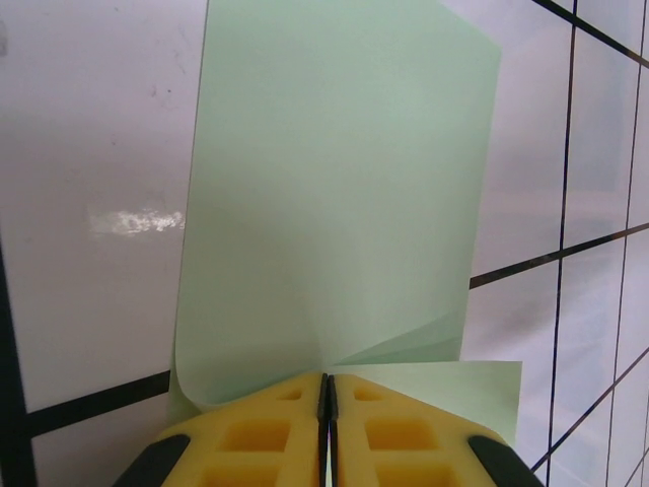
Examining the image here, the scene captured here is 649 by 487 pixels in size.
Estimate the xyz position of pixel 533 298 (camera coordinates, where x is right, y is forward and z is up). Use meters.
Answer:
(0.089, 0.168, -0.022)

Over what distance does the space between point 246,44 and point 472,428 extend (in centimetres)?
8.0

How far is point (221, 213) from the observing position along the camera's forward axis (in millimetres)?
77

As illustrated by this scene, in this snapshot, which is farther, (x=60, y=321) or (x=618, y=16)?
(x=618, y=16)

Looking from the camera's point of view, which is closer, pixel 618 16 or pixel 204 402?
pixel 204 402

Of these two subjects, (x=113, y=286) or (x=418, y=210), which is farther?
(x=418, y=210)

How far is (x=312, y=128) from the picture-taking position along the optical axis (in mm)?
88

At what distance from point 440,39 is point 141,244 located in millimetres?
98

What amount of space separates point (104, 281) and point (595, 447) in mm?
299

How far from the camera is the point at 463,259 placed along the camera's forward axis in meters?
0.13

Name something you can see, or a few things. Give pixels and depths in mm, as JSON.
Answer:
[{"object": "sheet", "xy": [334, 183], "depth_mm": 93}]

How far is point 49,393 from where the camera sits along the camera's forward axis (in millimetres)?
61

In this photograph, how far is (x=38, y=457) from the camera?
0.06 m

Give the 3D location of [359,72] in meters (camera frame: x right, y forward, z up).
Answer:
(0.009, 0.095, 0.041)

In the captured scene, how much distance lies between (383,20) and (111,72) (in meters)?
0.07

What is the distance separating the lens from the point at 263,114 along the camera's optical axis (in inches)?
3.15

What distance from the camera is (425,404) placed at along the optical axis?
0.245 feet

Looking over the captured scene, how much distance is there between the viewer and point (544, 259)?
17.1cm
